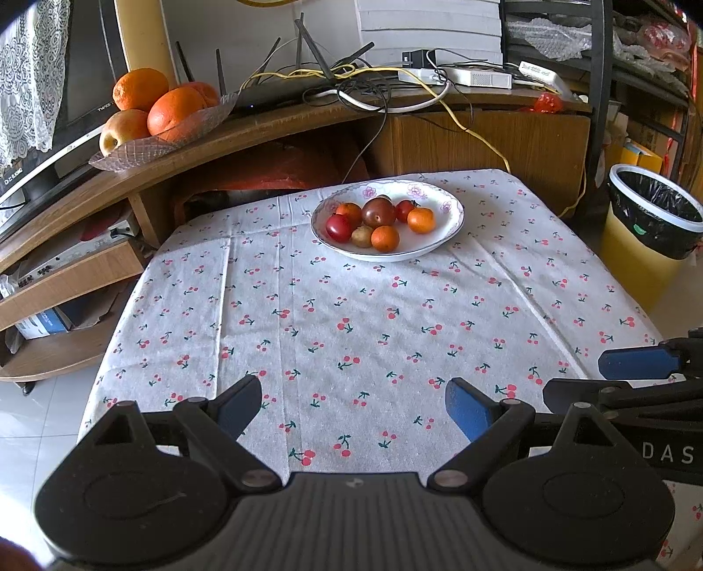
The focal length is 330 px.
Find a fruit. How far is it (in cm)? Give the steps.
Pixel: (379, 212)
Edges: (362, 216), (395, 209)
Size in the image = √((395 - 362)² + (216 - 209)²) = 34 px
Real size ≈ 4.0 cm
Depth = focal length × real size / size in the image = 330 × 4.0 / 34 = 38.8 cm
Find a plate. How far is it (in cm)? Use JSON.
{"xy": [448, 211], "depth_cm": 38.0}
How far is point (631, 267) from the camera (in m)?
0.48
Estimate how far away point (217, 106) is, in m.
0.33
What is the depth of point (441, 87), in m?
0.49
